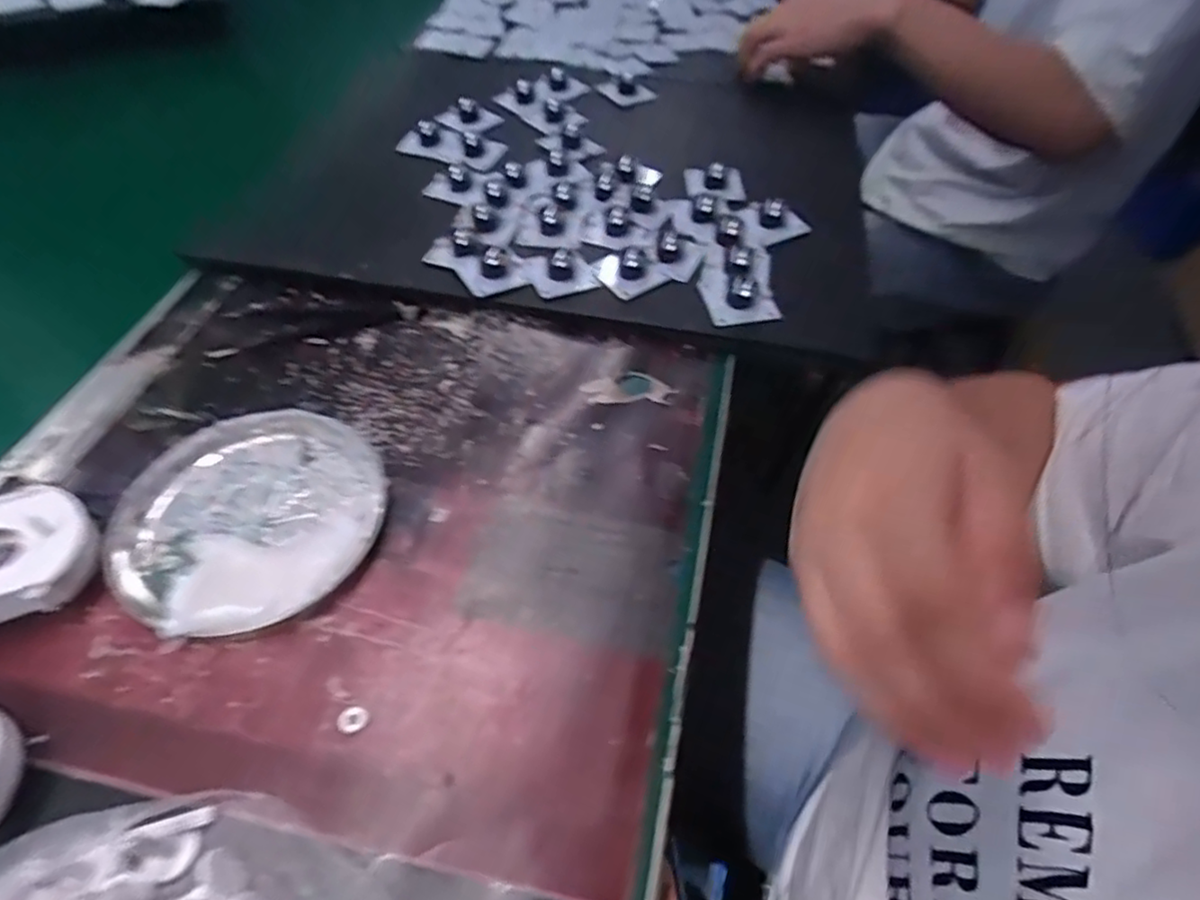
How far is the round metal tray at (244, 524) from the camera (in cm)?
33.0
